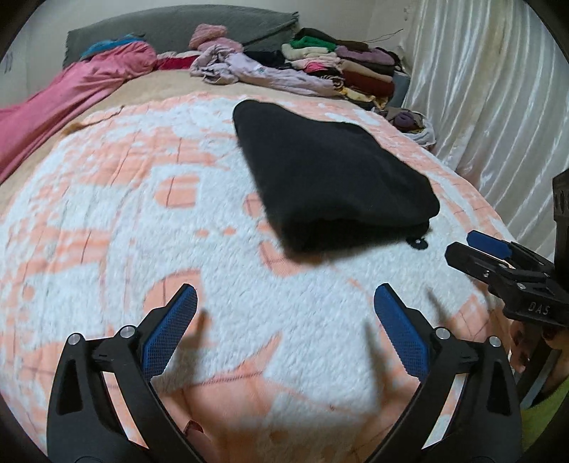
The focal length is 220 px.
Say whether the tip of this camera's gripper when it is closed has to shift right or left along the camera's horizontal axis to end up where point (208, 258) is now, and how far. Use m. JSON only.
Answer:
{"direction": "left", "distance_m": 0.055}

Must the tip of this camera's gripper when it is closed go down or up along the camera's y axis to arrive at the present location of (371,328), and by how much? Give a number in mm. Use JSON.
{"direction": "down", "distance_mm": 37}

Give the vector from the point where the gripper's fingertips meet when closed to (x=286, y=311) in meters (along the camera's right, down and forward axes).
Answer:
(0.002, 0.020, 0.004)

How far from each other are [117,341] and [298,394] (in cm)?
9.7

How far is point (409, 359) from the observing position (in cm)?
6.4

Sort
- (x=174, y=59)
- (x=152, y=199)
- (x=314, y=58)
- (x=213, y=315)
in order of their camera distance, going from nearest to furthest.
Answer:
(x=213, y=315) → (x=152, y=199) → (x=174, y=59) → (x=314, y=58)

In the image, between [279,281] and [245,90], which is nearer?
[279,281]

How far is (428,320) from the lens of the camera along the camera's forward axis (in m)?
0.14

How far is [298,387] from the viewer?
0.327 feet

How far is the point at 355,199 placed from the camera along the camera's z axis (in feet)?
0.51

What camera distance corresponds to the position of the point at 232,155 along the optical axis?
26.6cm

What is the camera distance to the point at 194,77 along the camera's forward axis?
0.77 meters

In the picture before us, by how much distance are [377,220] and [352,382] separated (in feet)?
0.41

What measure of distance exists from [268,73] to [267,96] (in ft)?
1.07

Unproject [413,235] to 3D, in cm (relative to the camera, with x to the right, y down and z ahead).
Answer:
(14.6, 1.0, 21.7)

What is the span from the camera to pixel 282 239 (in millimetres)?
181

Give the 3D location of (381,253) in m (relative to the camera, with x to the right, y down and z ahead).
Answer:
(0.090, 0.025, 0.189)

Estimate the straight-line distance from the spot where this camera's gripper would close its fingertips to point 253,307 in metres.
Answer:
0.03

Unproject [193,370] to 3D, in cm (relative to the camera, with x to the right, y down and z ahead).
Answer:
(-5.0, 8.0, 9.5)

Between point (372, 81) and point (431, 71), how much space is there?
1.847ft

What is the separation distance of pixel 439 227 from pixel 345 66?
5.535ft

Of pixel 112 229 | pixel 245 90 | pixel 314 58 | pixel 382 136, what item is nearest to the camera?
pixel 112 229

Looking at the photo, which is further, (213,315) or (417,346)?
(213,315)

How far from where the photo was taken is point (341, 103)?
0.72m

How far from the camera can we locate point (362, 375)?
108 mm

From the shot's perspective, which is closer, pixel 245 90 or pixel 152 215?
pixel 152 215

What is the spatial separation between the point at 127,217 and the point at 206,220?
7.7cm
